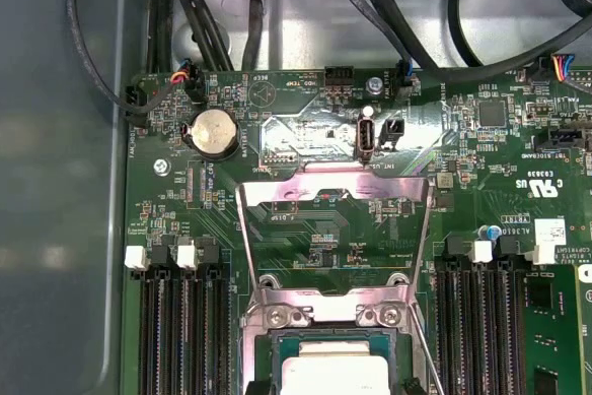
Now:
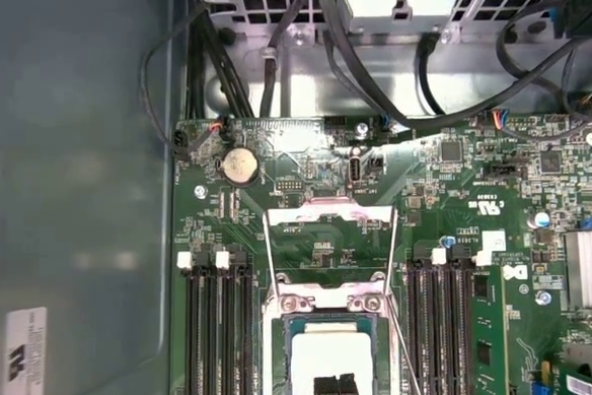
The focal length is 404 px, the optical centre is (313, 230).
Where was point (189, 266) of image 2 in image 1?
[141, 265]
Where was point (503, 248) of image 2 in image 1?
[563, 241]
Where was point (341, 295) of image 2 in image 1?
[348, 305]
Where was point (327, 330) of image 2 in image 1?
[330, 352]
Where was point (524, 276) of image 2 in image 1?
[591, 279]
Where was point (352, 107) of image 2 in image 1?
[361, 59]
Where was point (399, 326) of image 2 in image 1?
[427, 346]
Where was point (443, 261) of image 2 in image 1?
[488, 258]
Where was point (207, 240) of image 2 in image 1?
[170, 231]
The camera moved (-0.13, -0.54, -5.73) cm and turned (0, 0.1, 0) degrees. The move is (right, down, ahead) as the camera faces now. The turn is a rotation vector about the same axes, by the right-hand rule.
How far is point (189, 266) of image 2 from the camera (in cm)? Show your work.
In image 1: (141, 265)
Lens distortion: small
Corrected for the turn = (141, 265) rotated by (0, -0.1, 0) degrees = (140, 265)
Parallax in x = 140 - 189 = -49 px
Pixels from centre = 140 - 313 = -173 px
Depth = (focal length × move right - pixels from centre × move ahead) / parallax = (404 × (-0.13) - (-173) × (-5.73)) / (-49) = (-52.52 - 991.29) / (-49) = -1043.81 / (-49) = 21.3 cm
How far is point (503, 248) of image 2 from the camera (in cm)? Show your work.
In image 1: (563, 241)
Lens distortion: small
Corrected for the turn = (563, 241) rotated by (0, -0.1, 0) degrees = (562, 241)
Parallax in x = 562 - 503 = 59 px
Pixels from centre = 562 - 313 = 249 px
Depth = (focal length × move right - pixels from centre × move ahead) / parallax = (404 × (-0.13) - 249 × (-5.73)) / 59 = (-52.52 - (-1426.77)) / 59 = 1374.25 / 59 = 23.3 cm
